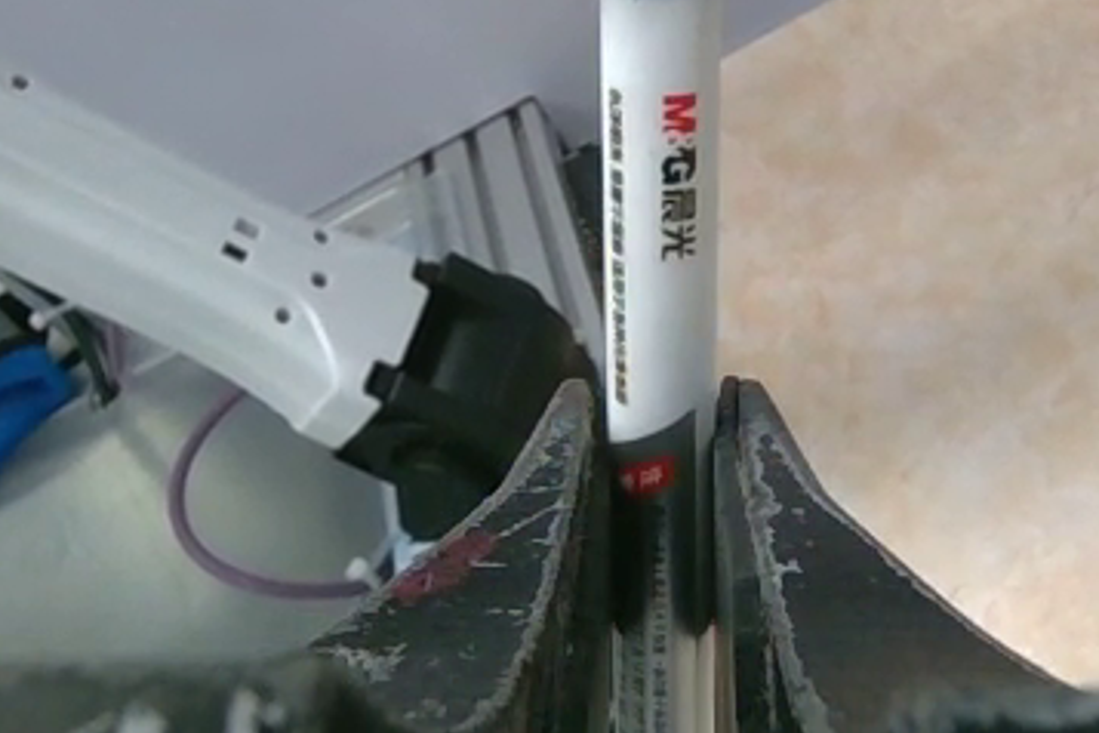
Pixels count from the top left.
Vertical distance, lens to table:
17.9 inches.
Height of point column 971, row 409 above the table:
0.0 inches.
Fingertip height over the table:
13.5 inches.
